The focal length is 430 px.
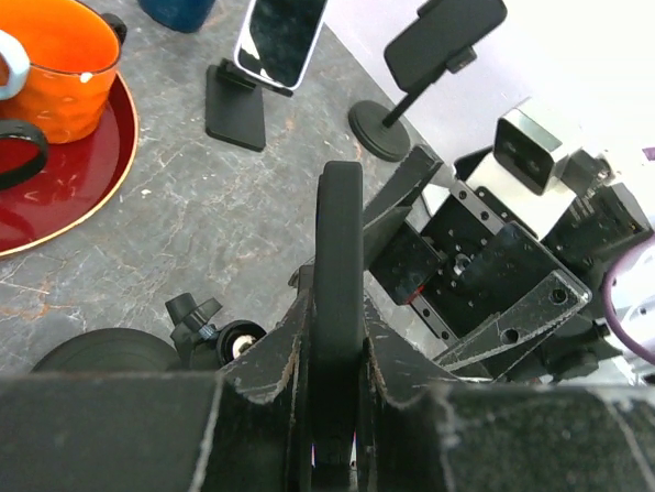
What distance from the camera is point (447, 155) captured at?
77.3 centimetres

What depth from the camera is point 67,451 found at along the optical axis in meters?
0.032

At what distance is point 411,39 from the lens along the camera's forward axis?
542 mm

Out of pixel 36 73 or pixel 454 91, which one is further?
pixel 454 91

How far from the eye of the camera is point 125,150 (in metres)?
0.386

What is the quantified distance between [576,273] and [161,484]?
34.4 centimetres

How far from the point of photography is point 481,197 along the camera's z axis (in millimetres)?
269

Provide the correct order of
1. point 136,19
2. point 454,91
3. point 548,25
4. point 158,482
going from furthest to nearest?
point 454,91 > point 548,25 > point 136,19 > point 158,482

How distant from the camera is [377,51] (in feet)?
2.538

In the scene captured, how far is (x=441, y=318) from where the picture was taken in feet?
0.960

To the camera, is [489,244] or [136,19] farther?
[136,19]

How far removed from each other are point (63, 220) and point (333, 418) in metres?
0.319

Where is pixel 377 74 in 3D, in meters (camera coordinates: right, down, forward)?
(0.093, -0.316, 0.787)

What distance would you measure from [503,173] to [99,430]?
0.880 feet

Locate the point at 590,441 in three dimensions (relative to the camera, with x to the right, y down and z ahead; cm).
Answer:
(1.9, 1.4, 3.1)

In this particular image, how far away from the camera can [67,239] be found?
1.105 feet

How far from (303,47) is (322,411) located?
423 mm
